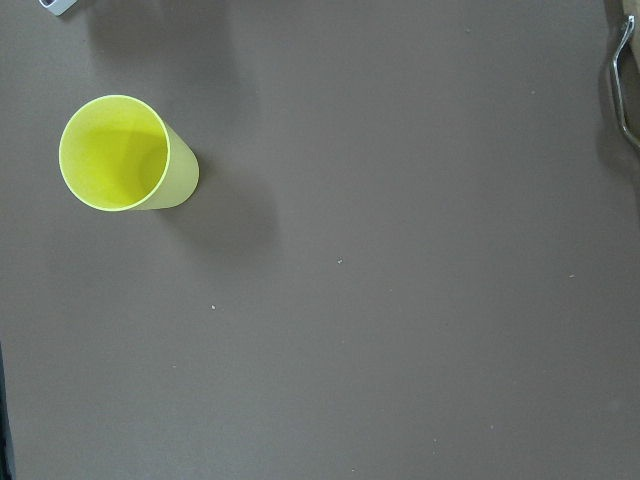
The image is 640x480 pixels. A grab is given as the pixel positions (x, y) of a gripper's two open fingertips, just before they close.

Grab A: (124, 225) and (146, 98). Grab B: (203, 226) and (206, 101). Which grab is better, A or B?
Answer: A

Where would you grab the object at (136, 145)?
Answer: [[110, 222], [160, 101]]

